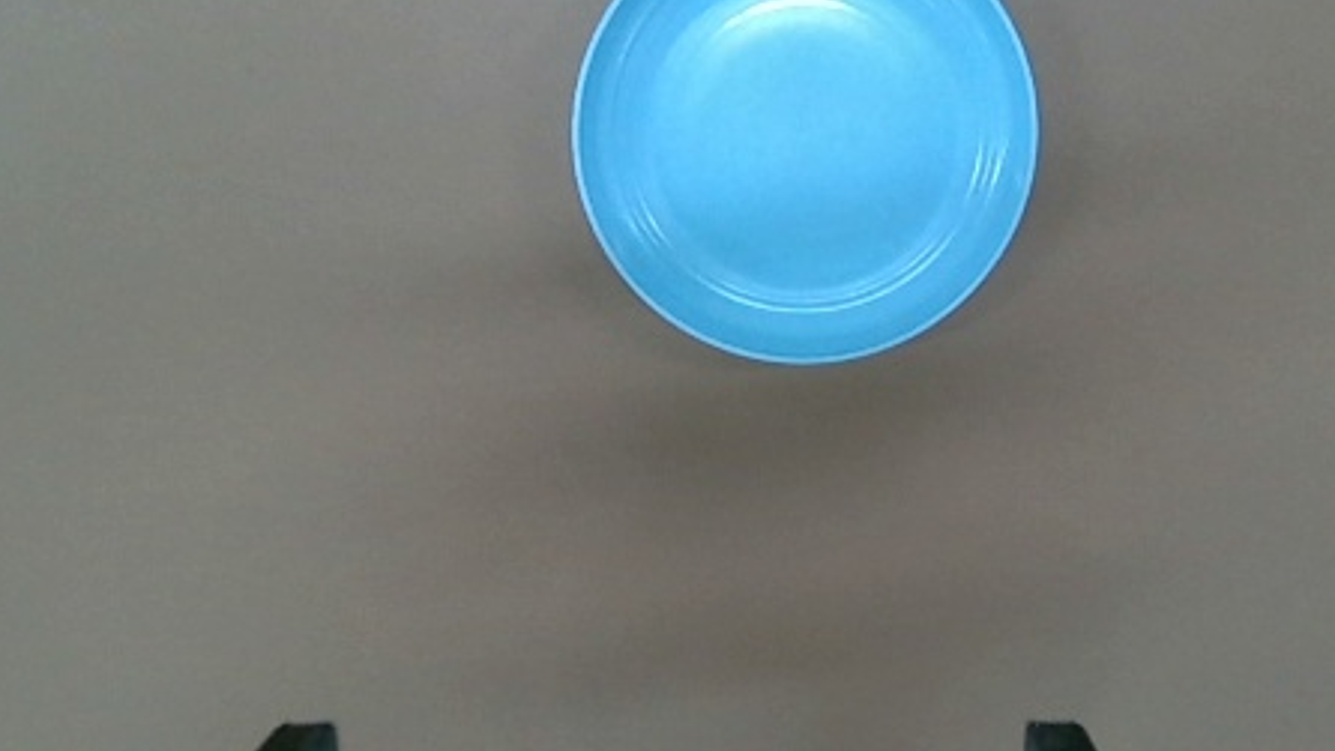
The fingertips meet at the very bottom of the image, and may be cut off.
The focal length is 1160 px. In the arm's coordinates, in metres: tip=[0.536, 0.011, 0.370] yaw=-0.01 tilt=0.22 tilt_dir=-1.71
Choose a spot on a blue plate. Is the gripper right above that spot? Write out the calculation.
Blue plate: at (803, 100)
Going straight down, the gripper lands at: (756, 197)
Gap right in the picture ≈ 0.022 m
Gap up in the picture ≈ 0.042 m
Picture right, in the arm's axes = (cos(yaw), sin(yaw)) = (cos(-0.01), sin(-0.01)) = (1.000, -0.010)
Picture up, in the arm's axes = (-sin(yaw), cos(yaw)) = (0.010, 1.000)
Move = gap right · picture right + gap up · picture up = 0.022 · (1.000, -0.010) + 0.042 · (0.010, 1.000) = (0.022, 0.042) m
Target = tip + move = (0.536, 0.011) + (0.022, 0.042) = (0.558, 0.053) m
Distance to move = √(0.022² + 0.042²) = 0.047 m
Lined up (within 0.02 m)? 0.047 ≥ 0.02, so no
